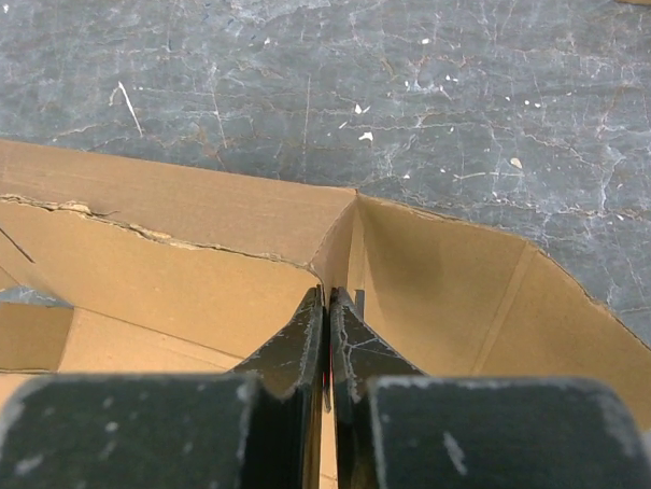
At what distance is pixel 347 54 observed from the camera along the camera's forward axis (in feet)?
1.140

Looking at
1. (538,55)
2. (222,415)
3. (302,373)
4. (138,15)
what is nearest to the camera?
(222,415)

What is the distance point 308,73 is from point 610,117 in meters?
0.229

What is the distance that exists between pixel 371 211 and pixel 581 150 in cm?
20.8

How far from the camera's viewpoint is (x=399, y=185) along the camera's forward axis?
0.314 meters

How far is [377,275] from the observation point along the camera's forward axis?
0.606 ft

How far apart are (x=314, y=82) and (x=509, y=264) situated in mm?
257

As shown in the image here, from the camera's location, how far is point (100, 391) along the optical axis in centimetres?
3.4

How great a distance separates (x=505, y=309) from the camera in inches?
6.45

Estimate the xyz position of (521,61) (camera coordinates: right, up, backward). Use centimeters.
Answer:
(14.5, 13.5, -30.8)

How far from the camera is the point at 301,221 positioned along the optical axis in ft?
0.461

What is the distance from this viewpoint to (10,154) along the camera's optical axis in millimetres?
189

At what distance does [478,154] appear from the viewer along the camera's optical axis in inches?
11.93

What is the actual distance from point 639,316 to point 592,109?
0.469ft

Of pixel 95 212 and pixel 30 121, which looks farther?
pixel 30 121

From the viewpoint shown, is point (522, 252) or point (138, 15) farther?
point (138, 15)

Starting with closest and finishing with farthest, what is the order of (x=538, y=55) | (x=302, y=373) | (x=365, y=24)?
(x=302, y=373) < (x=538, y=55) < (x=365, y=24)

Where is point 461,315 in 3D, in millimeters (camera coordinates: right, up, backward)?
(58, -30, -179)

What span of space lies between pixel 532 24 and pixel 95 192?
321mm

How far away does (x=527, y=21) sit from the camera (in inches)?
12.31

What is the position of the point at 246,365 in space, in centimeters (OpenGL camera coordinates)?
(-1.5, -2.4, -8.2)

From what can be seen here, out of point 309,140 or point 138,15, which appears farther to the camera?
point 138,15

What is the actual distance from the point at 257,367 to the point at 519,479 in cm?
5.8
